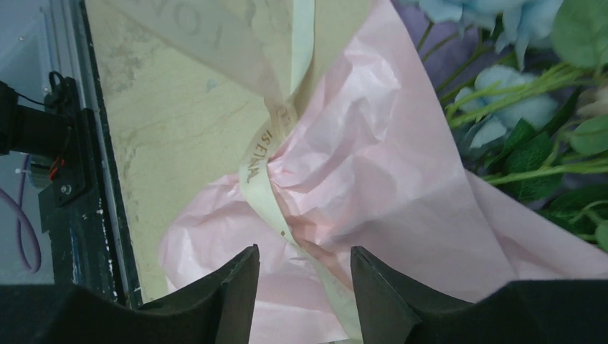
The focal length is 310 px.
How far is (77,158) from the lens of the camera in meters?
0.435

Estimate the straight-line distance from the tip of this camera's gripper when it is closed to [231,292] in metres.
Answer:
0.061

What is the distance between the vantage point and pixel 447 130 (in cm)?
14.2

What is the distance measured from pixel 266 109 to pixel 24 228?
448 millimetres

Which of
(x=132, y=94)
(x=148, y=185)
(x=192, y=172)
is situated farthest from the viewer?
(x=132, y=94)

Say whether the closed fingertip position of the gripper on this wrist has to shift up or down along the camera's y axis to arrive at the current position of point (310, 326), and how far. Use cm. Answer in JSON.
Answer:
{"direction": "down", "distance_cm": 7.6}

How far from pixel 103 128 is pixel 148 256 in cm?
20.8

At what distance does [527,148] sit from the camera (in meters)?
0.185

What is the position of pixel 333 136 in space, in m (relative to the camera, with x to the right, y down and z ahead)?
(0.015, -0.024, 0.189)

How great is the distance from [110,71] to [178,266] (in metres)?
0.340

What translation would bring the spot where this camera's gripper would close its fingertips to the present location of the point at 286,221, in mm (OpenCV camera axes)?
(-13, -6, 57)

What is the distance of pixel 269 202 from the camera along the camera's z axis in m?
0.207

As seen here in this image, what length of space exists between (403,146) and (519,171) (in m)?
0.088

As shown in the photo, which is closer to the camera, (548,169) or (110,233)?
(548,169)

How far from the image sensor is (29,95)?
539 millimetres

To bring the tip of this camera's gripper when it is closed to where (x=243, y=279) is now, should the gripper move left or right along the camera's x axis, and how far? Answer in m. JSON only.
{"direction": "left", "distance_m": 0.020}

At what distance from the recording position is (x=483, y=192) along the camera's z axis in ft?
0.547

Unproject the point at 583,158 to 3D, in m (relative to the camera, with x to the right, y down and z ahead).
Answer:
(0.152, -0.010, 0.170)

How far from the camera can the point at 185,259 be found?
0.284 metres

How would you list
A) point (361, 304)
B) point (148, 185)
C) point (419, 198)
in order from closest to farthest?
1. point (361, 304)
2. point (419, 198)
3. point (148, 185)

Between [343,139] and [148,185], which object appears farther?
[148,185]

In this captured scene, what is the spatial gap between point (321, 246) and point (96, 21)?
55.0cm

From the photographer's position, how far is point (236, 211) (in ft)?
0.783

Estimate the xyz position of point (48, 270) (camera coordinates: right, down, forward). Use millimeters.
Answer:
(-368, 133, 433)

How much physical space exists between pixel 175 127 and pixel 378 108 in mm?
291

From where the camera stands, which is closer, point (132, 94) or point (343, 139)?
point (343, 139)

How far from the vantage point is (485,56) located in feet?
0.694
